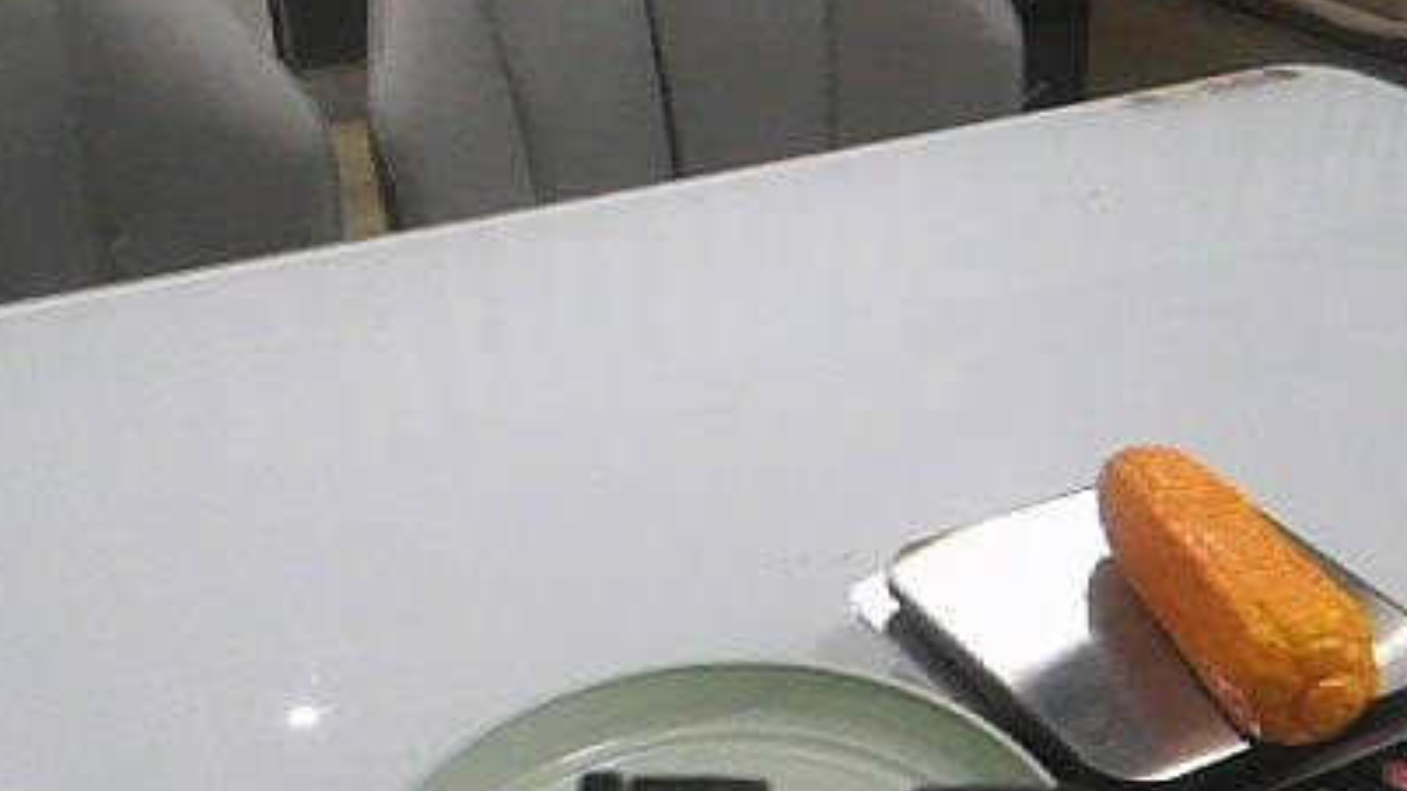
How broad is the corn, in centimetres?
Approximately 4.5 cm.

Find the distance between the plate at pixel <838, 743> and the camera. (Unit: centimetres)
Approximately 52.5 cm.

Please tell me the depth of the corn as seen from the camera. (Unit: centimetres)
Approximately 47.1 cm.

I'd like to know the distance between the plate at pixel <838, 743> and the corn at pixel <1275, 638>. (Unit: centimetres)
Approximately 13.7 cm.

